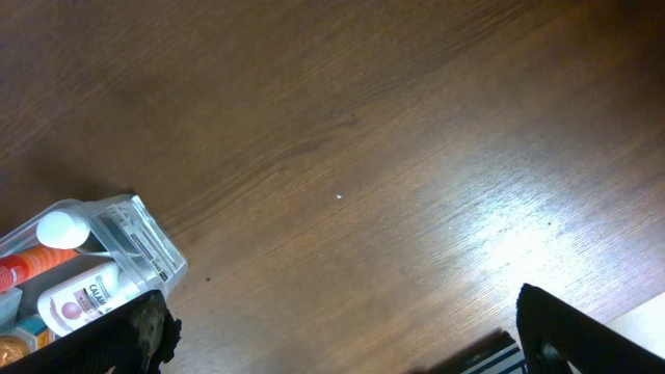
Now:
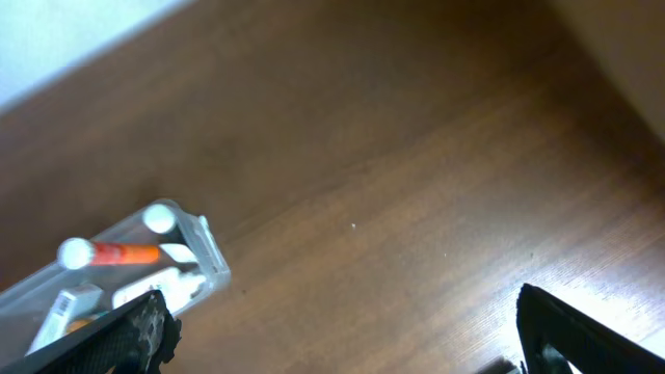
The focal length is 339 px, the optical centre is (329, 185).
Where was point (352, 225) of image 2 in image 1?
[338, 196]
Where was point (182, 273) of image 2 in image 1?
[123, 269]
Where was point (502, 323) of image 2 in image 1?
[504, 297]
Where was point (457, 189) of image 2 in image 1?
[472, 146]
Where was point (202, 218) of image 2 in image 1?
[135, 199]
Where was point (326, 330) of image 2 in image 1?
[310, 314]
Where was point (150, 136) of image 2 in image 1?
[28, 76]
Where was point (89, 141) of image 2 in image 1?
out of view
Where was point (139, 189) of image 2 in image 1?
[36, 158]
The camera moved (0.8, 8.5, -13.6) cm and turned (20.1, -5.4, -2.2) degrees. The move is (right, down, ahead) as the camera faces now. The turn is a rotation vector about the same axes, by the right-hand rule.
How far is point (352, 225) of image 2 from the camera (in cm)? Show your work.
In image 1: (338, 196)
Lens distortion: small
With the camera's turn undone = (338, 196) rotated by (-20.1, 5.4, 2.2) degrees = (370, 323)
Parallax in y = 323 - 225 = 98 px
Pixels from centre = 323 - 185 = 138 px
Depth = (focal length · move down - pixels from centre · move ahead) / parallax = (339 · 8.5 - 138 · (-13.6)) / 98 = (2881.5 - (-1876.8)) / 98 = 4758.3 / 98 = 48.6 cm
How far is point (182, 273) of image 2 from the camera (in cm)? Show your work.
In image 1: (123, 269)
Lens distortion: small
With the camera's turn undone = (123, 269) rotated by (-20.1, 5.4, 2.2) degrees = (131, 395)
Parallax in y = 395 - 273 = 122 px
Pixels from centre = 395 - 185 = 210 px
Depth = (focal length · move down - pixels from centre · move ahead) / parallax = (339 · 8.5 - 210 · (-13.6)) / 122 = (2881.5 - (-2856)) / 122 = 5737.5 / 122 = 47.0 cm
